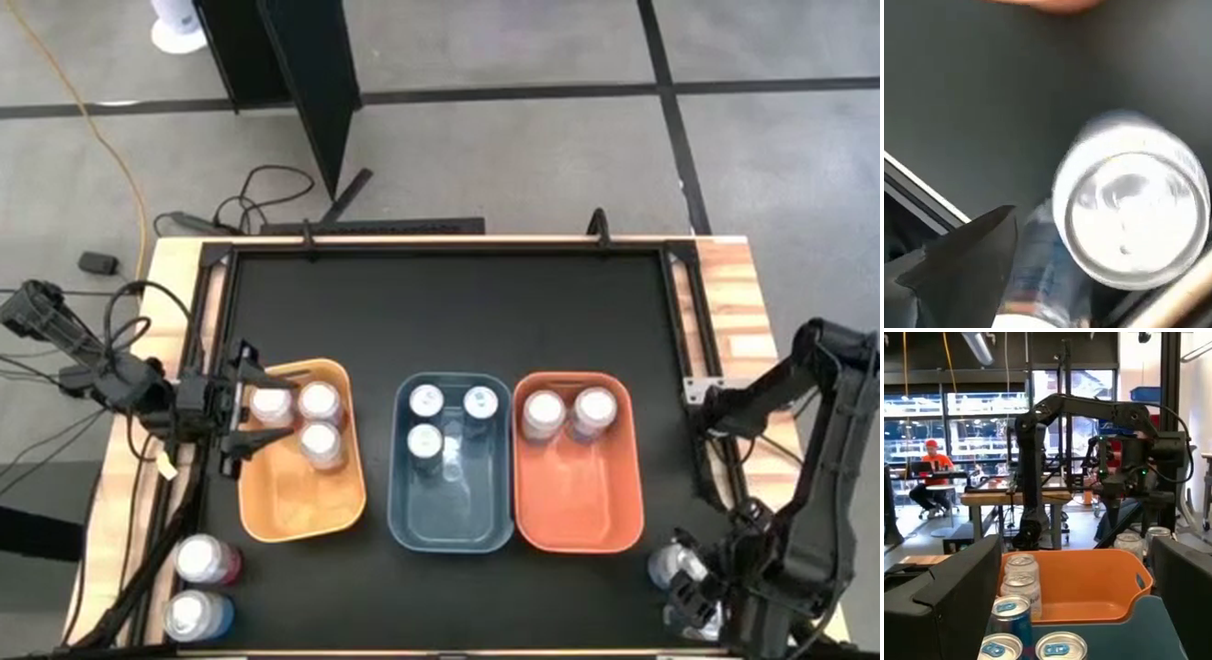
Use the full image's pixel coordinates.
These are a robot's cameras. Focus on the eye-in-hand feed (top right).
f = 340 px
More than 30 cm between the camera and the surface at (x=962, y=89)? Yes or no?
=> no
Estimate how far from the lens the can located at (x=1131, y=217) is. Give it in cm. No need to be exact.
=> roughly 13 cm
How much larger is the depth of the surface at (x=1158, y=54) than that of the surface at (x=1113, y=156)? Give it in cm. No need to be exact.
=> roughly 10 cm
